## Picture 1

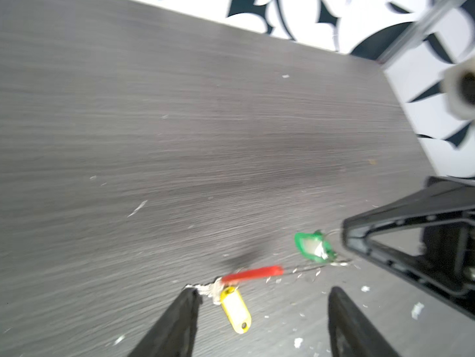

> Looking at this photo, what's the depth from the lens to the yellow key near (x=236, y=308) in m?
0.235
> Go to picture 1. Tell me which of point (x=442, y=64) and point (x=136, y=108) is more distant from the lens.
point (x=442, y=64)
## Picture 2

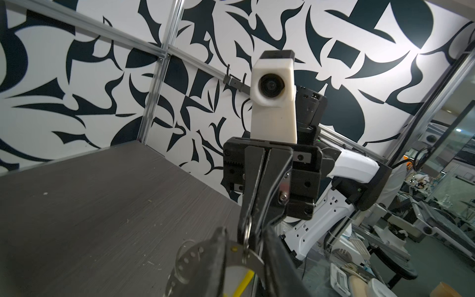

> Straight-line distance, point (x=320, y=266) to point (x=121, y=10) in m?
1.105
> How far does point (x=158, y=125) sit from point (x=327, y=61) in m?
0.817
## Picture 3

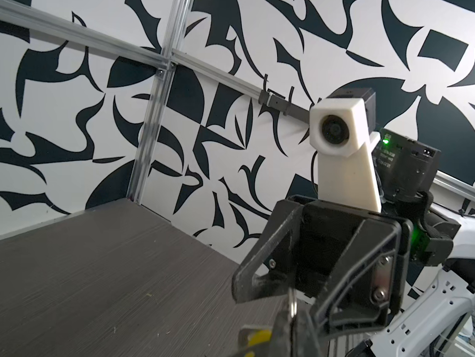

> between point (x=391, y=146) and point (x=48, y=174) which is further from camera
point (x=48, y=174)
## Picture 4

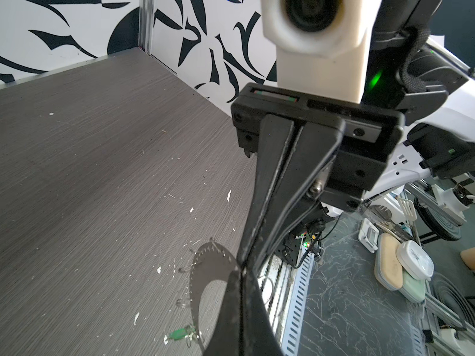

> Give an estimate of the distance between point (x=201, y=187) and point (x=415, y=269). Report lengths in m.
0.664
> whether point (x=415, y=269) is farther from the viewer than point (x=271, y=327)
Yep.
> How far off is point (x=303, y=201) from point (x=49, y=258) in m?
0.427
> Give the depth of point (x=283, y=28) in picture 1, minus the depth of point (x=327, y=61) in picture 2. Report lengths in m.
-0.119
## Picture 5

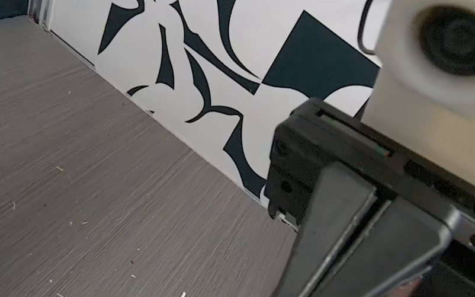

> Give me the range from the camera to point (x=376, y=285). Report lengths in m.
0.118
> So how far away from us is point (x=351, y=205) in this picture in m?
0.133
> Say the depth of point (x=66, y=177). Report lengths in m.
0.572
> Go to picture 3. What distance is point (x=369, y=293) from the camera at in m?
0.155
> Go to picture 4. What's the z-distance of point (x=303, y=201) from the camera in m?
0.135
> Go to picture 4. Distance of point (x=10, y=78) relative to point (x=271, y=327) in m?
0.751
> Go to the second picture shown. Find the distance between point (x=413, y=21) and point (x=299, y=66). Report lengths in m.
0.373
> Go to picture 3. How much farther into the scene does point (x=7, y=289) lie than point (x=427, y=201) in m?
0.308
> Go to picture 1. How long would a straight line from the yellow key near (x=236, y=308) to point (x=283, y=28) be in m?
0.552
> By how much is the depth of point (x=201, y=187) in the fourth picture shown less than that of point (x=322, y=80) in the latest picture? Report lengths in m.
0.170
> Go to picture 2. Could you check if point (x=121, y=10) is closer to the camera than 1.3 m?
Yep.
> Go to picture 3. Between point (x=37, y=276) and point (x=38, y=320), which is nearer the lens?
point (x=38, y=320)
